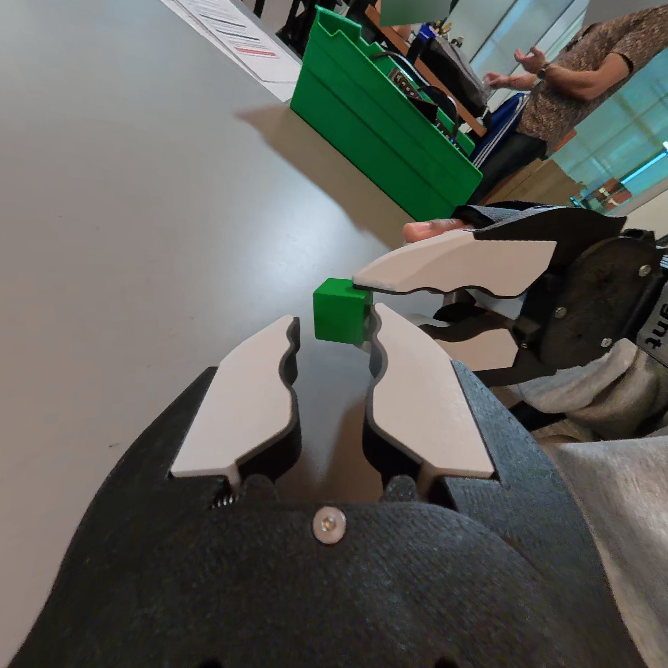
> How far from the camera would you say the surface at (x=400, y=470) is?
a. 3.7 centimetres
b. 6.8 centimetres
b. 6.8 centimetres
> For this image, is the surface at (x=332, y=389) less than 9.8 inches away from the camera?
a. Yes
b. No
a. Yes
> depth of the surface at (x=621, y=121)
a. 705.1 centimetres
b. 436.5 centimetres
b. 436.5 centimetres
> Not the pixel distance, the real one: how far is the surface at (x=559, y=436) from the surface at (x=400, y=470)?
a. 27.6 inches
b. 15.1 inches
b. 15.1 inches
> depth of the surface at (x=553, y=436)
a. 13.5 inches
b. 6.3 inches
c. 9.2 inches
a. 13.5 inches
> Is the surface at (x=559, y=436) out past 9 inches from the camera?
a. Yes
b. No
a. Yes
